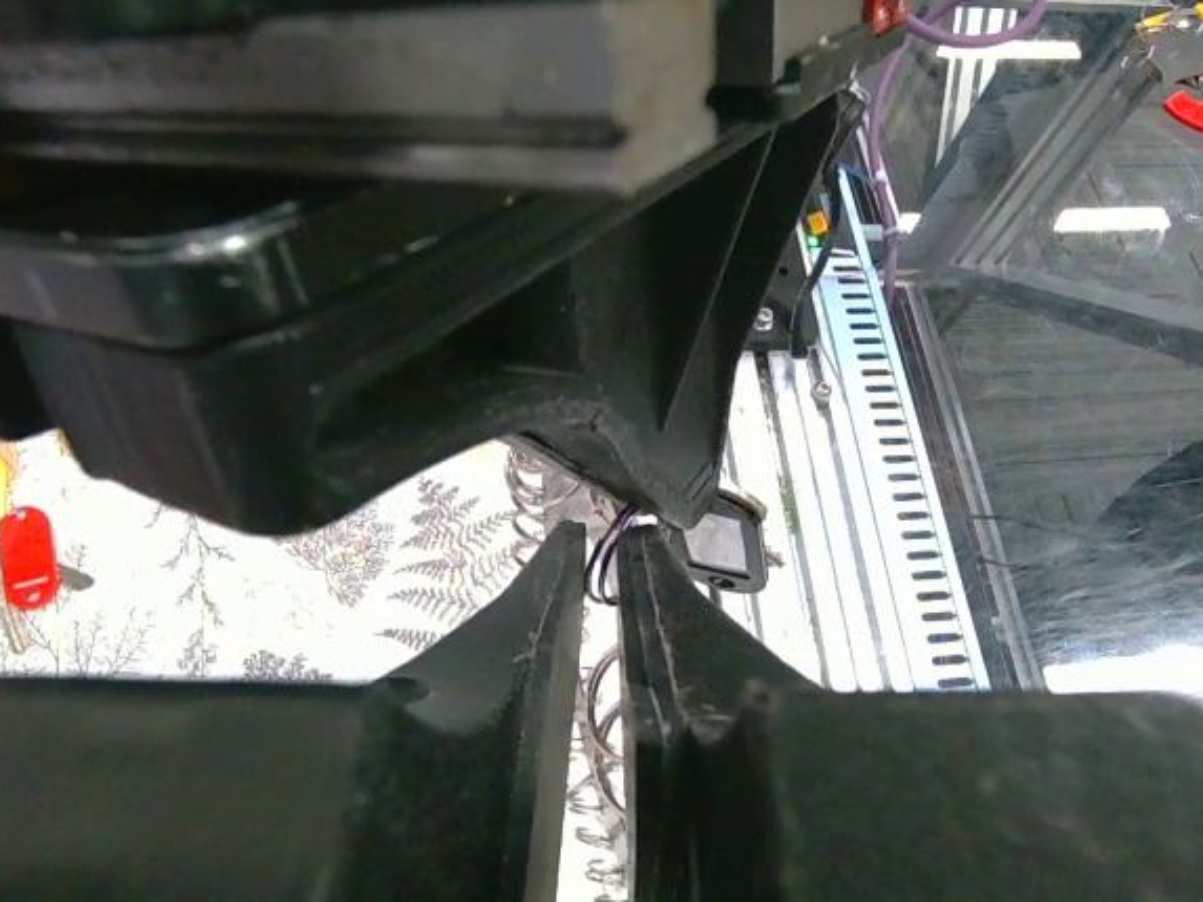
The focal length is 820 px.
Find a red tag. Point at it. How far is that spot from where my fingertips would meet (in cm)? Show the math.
Where the fingertips would meet: pixel (595, 540), depth ≈ 14.9 cm
Red tag: pixel (26, 544), depth ≈ 37.6 cm
Ahead = object depth − fingertip depth = 37.6 − 14.9 = 22.7 cm
Right of the fingertips ≈ -27.1 cm
Down from the fingertips ≈ 3.1 cm
Total distance = √(ahead² + right² + down²) = √(22.7² + (-27.1)² + 3.1²) = 35.5 cm
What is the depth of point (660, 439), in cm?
12.1
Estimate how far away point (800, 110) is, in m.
0.071
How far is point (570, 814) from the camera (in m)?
0.358
